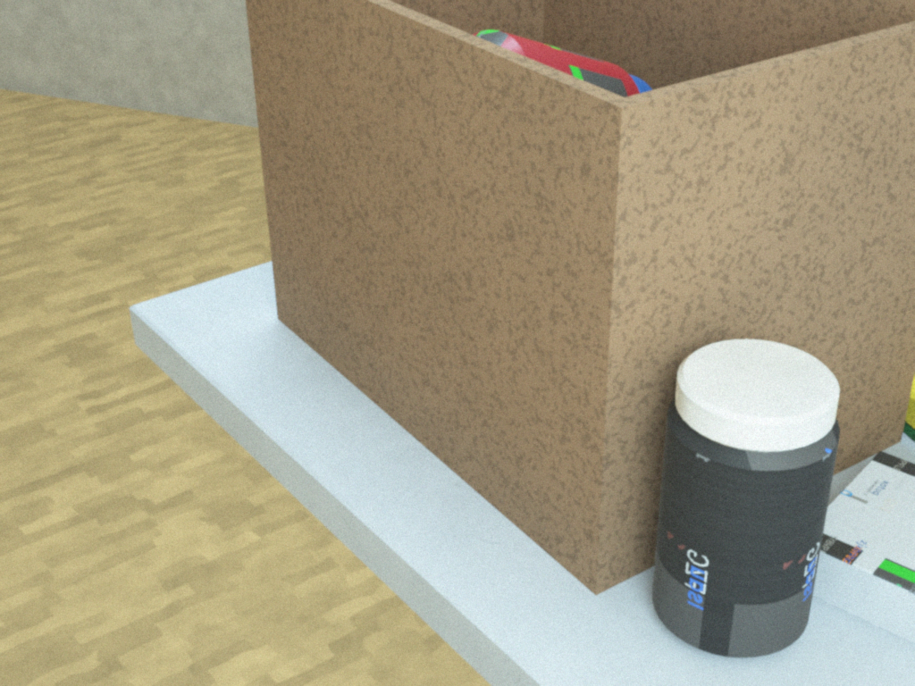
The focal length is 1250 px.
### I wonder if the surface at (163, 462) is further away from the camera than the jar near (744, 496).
yes

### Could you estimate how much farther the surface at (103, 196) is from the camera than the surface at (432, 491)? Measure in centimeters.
roughly 260.2 cm

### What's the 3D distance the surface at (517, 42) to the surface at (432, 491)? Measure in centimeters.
roughly 21.6 cm

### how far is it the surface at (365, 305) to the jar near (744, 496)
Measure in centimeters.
roughly 25.4 cm

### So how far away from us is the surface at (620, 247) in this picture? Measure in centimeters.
roughly 45.8 cm

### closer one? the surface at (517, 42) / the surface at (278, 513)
the surface at (517, 42)

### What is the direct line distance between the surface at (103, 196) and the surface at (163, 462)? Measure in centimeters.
roughly 123.1 cm

